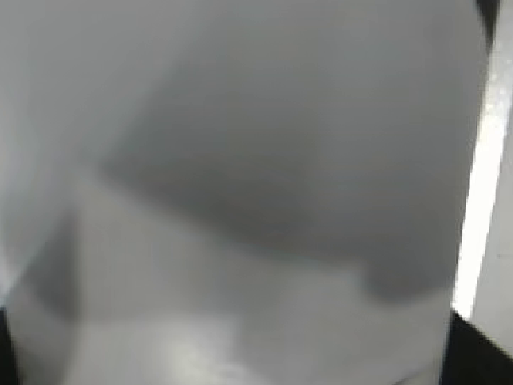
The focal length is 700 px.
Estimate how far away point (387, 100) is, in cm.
8.5
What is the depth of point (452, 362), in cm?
9.8
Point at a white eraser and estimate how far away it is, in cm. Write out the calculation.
Pixel: (228, 161)
Endpoints: (9, 245), (456, 245)
Apparent size = 456 - 9 = 447 px
Real size ≈ 6.0 cm
Depth = focal length · real size / apparent size = 700 · 6.0 / 447 = 9.4 cm
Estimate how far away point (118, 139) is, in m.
0.09
